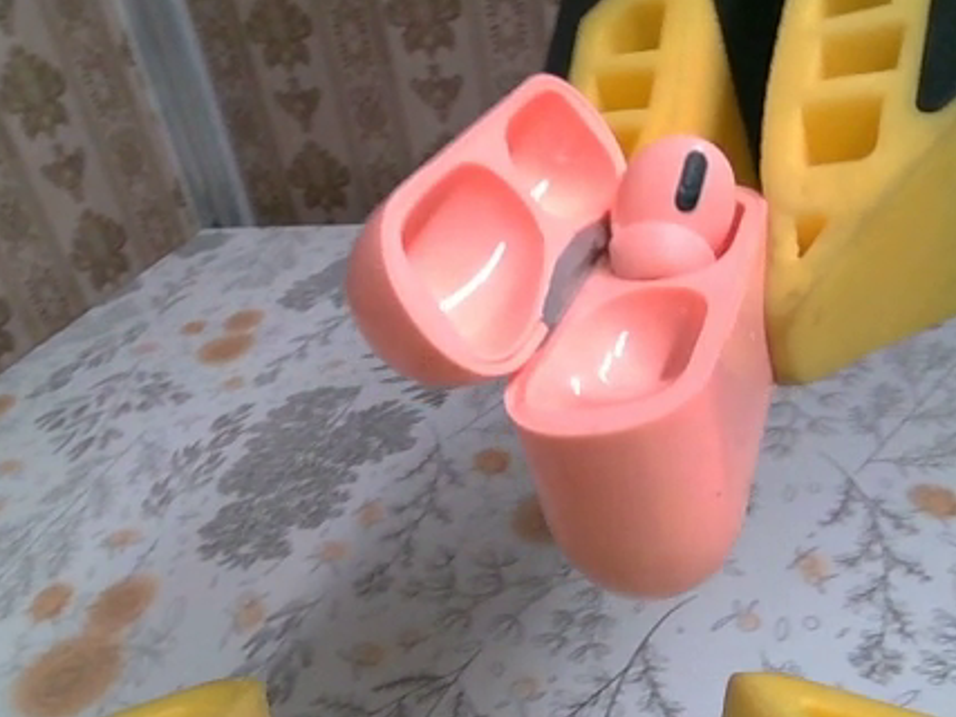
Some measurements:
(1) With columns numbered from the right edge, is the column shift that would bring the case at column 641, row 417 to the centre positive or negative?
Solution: positive
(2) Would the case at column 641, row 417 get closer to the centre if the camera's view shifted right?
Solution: yes
